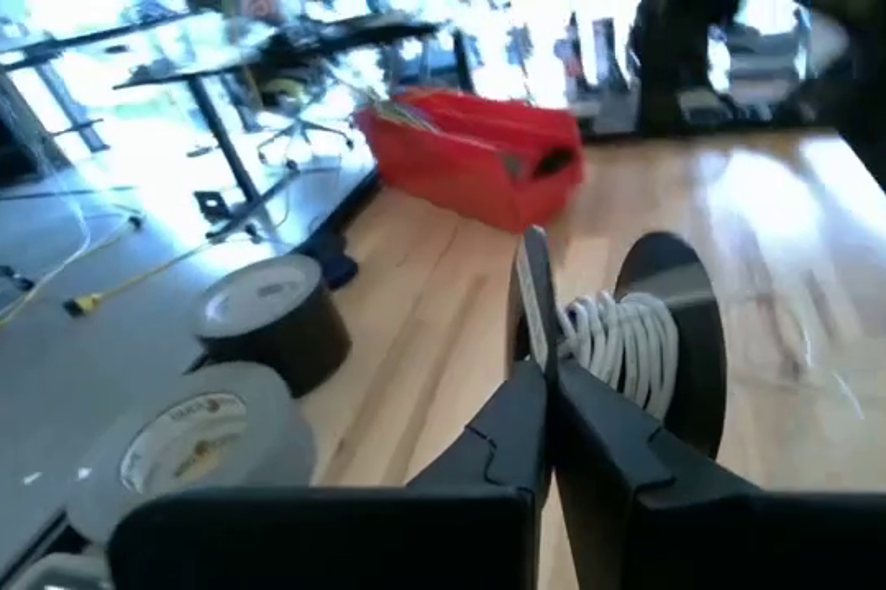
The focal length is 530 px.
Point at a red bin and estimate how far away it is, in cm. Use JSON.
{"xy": [493, 166], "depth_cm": 50.8}
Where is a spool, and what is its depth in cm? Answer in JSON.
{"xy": [266, 320], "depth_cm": 38.6}
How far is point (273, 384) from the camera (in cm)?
35.8
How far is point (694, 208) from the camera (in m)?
0.54
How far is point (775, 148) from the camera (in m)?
0.61
